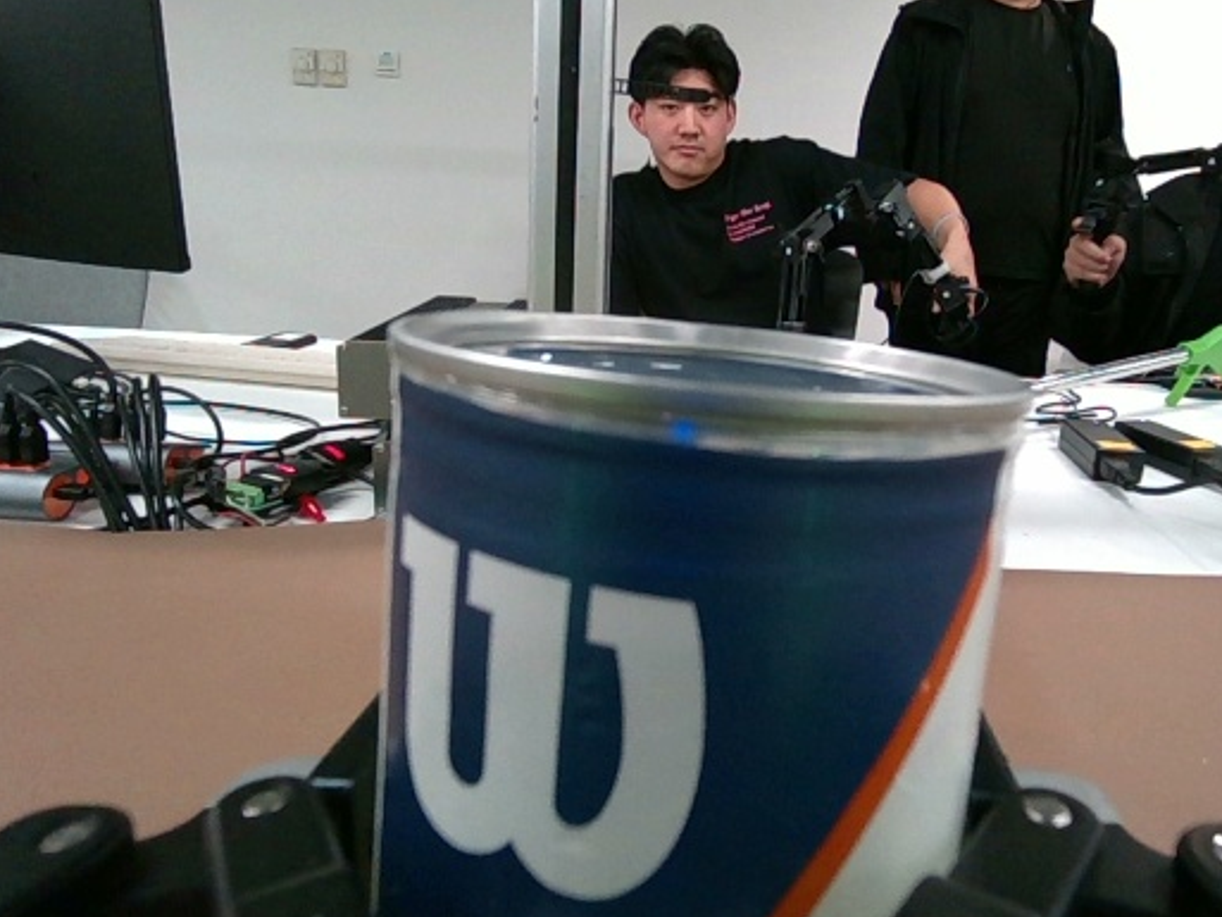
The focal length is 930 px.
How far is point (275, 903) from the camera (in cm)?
8.5
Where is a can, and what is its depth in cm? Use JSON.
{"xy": [696, 577], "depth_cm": 8.1}
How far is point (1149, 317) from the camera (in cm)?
142.5
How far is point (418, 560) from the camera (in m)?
0.090
